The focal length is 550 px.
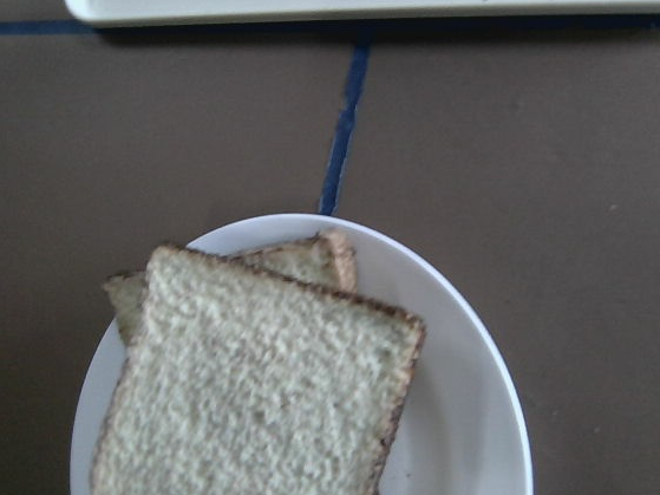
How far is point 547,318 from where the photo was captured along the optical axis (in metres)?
0.219

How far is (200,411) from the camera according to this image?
0.212m

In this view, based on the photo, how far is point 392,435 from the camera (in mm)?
196

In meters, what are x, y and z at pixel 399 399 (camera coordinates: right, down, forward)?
(0.025, 0.055, 0.195)

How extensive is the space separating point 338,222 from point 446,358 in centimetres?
6.9

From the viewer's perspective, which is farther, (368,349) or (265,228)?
(265,228)

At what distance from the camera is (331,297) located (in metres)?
0.202

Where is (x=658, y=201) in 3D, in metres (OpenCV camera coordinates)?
(0.129, -0.018, 0.213)

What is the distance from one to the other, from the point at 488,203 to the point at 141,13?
228 millimetres

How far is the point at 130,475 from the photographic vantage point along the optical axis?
0.718 ft

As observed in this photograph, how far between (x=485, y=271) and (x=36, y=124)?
0.970ft

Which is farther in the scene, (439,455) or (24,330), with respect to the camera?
(24,330)

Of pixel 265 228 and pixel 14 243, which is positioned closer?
pixel 265 228

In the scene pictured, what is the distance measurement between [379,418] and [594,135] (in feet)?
0.479

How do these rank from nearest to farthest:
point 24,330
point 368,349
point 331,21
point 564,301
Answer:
1. point 368,349
2. point 564,301
3. point 331,21
4. point 24,330

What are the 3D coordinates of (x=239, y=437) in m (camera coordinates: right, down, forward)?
(-0.034, 0.072, 0.206)

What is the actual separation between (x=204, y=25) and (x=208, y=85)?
3.9 cm

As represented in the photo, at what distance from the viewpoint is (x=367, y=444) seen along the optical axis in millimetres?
194

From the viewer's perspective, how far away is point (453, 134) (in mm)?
249

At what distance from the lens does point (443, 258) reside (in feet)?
0.785

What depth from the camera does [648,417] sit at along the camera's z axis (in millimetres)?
200

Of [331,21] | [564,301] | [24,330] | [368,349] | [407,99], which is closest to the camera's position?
[368,349]

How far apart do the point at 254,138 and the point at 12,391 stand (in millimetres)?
202
